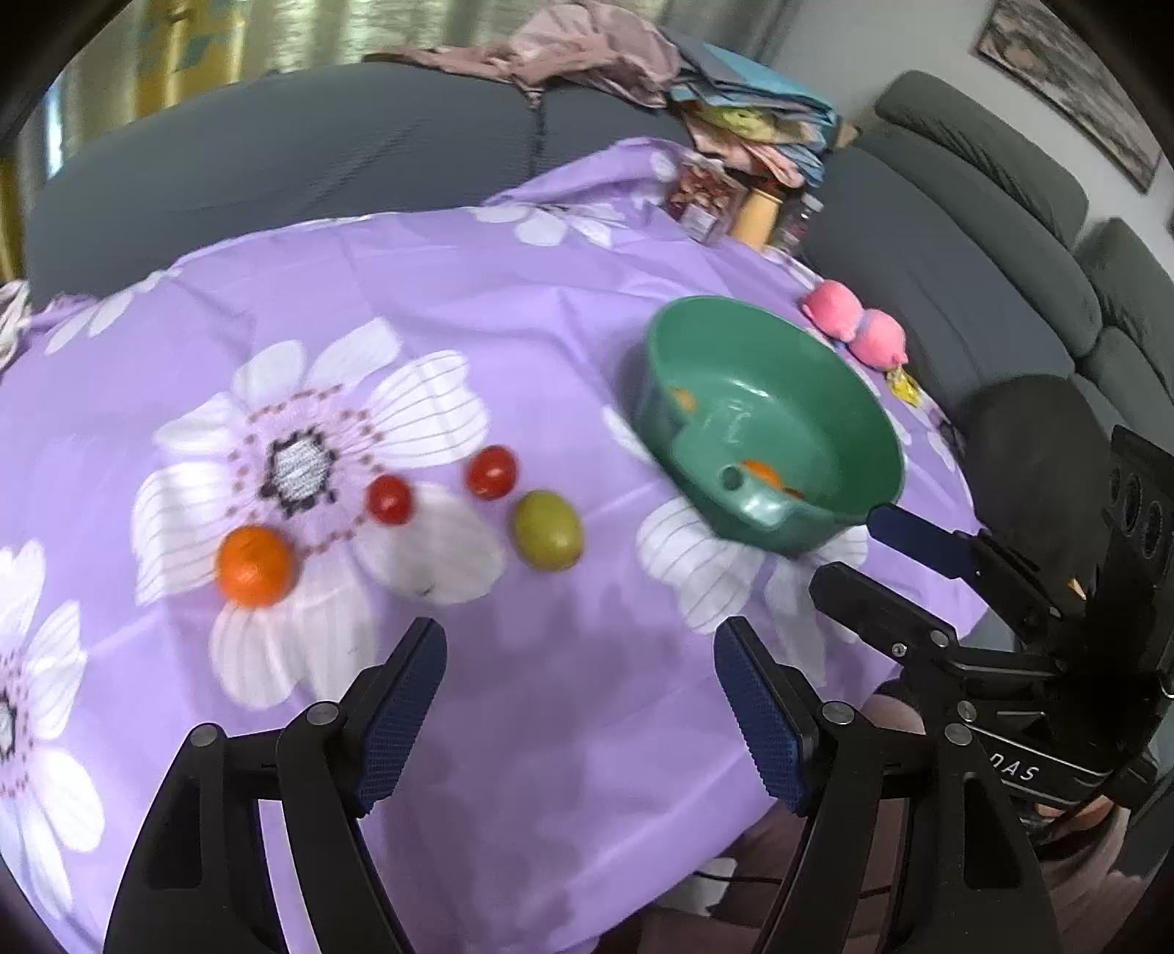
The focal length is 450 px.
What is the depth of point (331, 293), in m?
0.307
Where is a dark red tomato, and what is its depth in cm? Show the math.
Pixel: (491, 475)
Opposite edges: (491, 445), (491, 500)
Span in the image = 500 - 445 = 55 px
Physical span ~ 2.9 cm
Distance from the camera = focal length * physical span / span in the image = 450 * 2.9 / 55 = 23.7 cm
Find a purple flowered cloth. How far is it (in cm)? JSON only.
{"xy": [580, 766], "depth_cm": 17.3}
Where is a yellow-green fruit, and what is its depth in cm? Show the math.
Pixel: (548, 531)
Opposite edges: (548, 491), (548, 571)
Span in the image = 571 - 491 = 80 px
Physical span ~ 4.0 cm
Distance from the camera = focal length * physical span / span in the image = 450 * 4.0 / 80 = 22.5 cm
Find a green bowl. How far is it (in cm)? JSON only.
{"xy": [739, 385], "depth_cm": 35.9}
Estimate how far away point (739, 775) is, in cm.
17.0
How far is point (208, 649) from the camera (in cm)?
14.5
